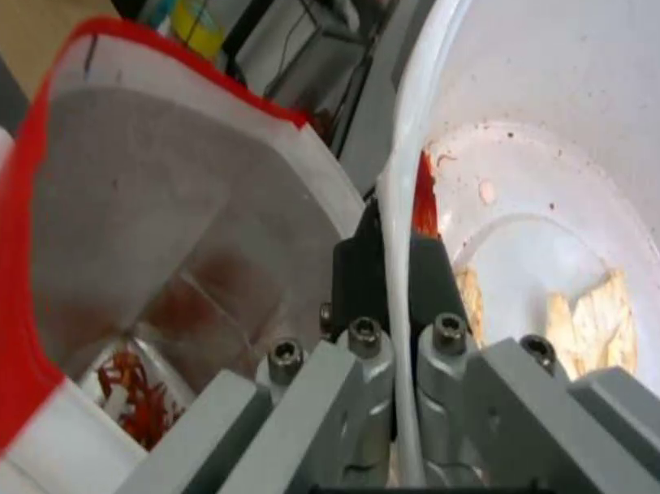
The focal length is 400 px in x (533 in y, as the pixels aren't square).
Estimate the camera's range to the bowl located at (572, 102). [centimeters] 18.2 cm
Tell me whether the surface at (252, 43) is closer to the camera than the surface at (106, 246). no
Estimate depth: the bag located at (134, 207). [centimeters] 30.1 cm
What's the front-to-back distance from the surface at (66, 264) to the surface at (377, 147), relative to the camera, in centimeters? 238.2 cm
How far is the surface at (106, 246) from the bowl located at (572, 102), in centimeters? 32.4 cm
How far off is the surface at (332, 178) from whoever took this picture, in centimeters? 32.0 cm
